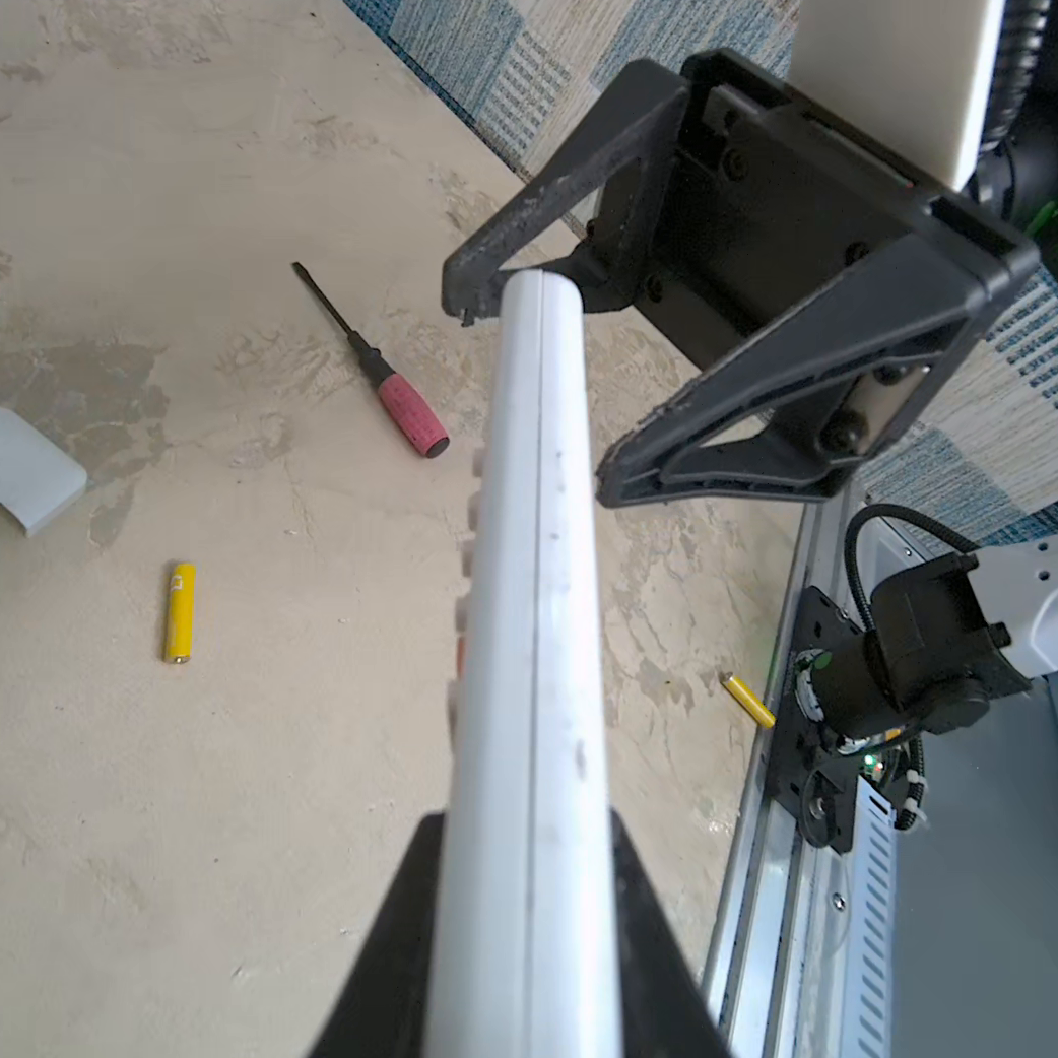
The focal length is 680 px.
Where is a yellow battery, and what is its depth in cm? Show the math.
Location: (186, 569)
Edge pixels: (177, 662), (183, 563)
Size in the image = sqrt((183 - 177)^2 + (662 - 563)^2) = 99 px
Real size ≈ 4.3 cm
Distance from the camera = focal length * real size / size in the image = 680 * 4.3 / 99 = 29.5 cm
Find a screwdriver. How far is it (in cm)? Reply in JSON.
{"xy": [403, 399], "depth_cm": 43.7}
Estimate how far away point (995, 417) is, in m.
0.657
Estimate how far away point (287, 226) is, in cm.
49.2
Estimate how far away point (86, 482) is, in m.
0.326
